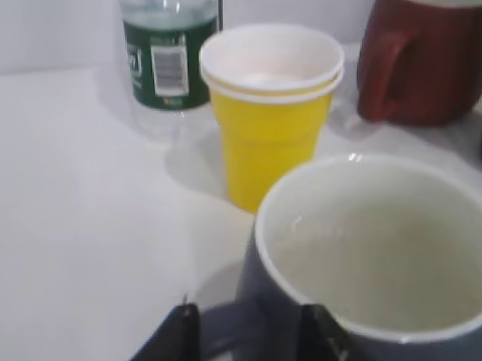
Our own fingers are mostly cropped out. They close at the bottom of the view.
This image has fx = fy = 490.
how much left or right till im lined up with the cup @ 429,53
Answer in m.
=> 0.115 m to the right
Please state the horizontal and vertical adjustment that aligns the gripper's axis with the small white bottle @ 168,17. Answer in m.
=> 0.043 m to the left; 0.075 m up
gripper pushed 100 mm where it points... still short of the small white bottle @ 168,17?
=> Yes
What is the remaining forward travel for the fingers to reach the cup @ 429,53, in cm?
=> 22.6 cm
